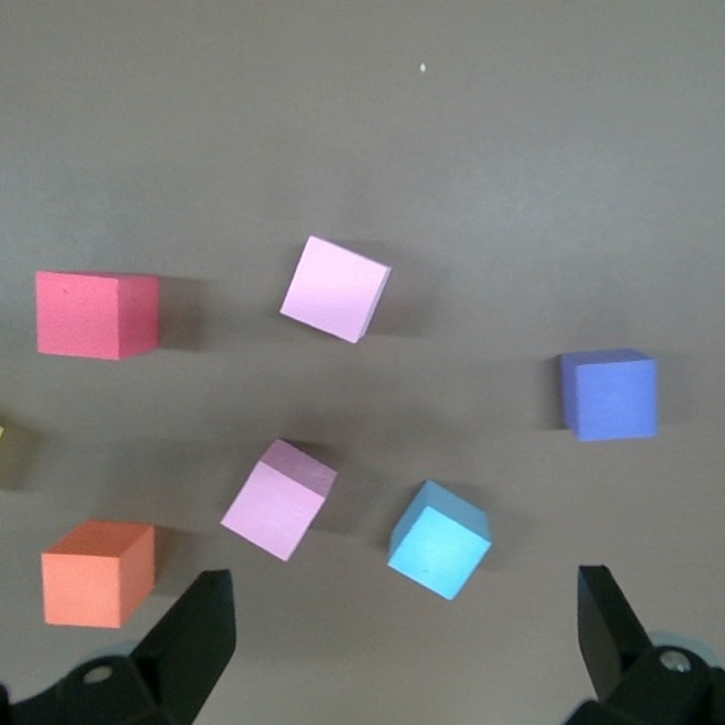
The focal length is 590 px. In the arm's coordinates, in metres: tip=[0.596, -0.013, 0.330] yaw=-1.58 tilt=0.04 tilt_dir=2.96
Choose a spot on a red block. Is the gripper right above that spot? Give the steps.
Red block: pixel (100, 316)
Spot straight below the gripper: (431, 372)
Offset right in the image ≈ -0.238 m
Offset up in the image ≈ 0.055 m
Image right, in the arm's axes = (cos(yaw), sin(yaw)) = (cos(-1.58), sin(-1.58)) = (-0.009, -1.000)
Image up, in the arm's axes = (-sin(yaw), cos(yaw)) = (1.000, -0.009)
Move = offset right * image right + offset up * image up = -0.238 * (-0.009, -1.000) + 0.055 * (1.000, -0.009) = (0.057, 0.238) m
Target = tip + move = (0.596, -0.013) + (0.057, 0.238) = (0.653, 0.225) m
Length of the move = sqrt(0.057^2 + 0.238^2) = 0.245 m
Lined up (within 0.02 m)? 0.245 >= 0.02, so no
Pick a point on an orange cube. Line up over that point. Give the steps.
Orange cube: pixel (100, 570)
Spot straight below the gripper: (431, 372)
Offset right in the image ≈ -0.262 m
Offset up in the image ≈ -0.145 m
Image right, in the arm's axes = (cos(yaw), sin(yaw)) = (cos(-1.58), sin(-1.58)) = (-0.009, -1.000)
Image up, in the arm's axes = (-sin(yaw), cos(yaw)) = (1.000, -0.009)
Move = offset right * image right + offset up * image up = -0.262 * (-0.009, -1.000) + (-0.145) * (1.000, -0.009) = (-0.143, 0.263) m
Target = tip + move = (0.596, -0.013) + (-0.143, 0.263) = (0.453, 0.250) m
Length of the move = sqrt((-0.143)^2 + 0.263^2) = 0.299 m
Lined up before the move (within 0.02 m)? 0.299 >= 0.02, so no
